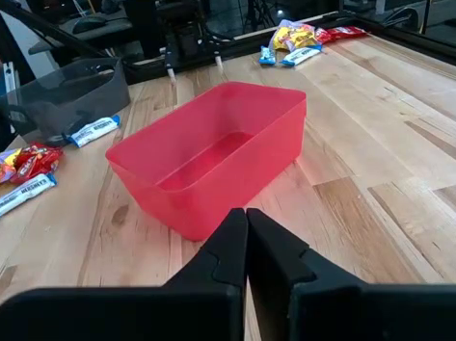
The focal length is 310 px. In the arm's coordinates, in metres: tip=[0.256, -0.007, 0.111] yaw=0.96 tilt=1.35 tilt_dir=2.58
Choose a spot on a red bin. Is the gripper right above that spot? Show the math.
Red bin: at (199, 162)
Spot straight below the gripper: below the image
Gap right in the image ≈ -0.061 m
Gap up in the image ≈ 0.239 m
Image right, in the arm's axes = (cos(yaw), sin(yaw)) = (cos(0.96), sin(0.96)) = (0.574, 0.819)
Image up, in the arm's axes = (-sin(yaw), cos(yaw)) = (-0.819, 0.574)
Move = gap right * image right + gap up * image up = -0.061 * (0.574, 0.819) + 0.239 * (-0.819, 0.574) = (-0.231, 0.087) m
Goal = tip + move = (0.256, -0.007) + (-0.231, 0.087) = (0.025, 0.080) m
Distance to move = sqrt((-0.231)^2 + 0.087^2) = 0.247 m
Lined up (within 0.02 m)? 0.247 >= 0.02, so no
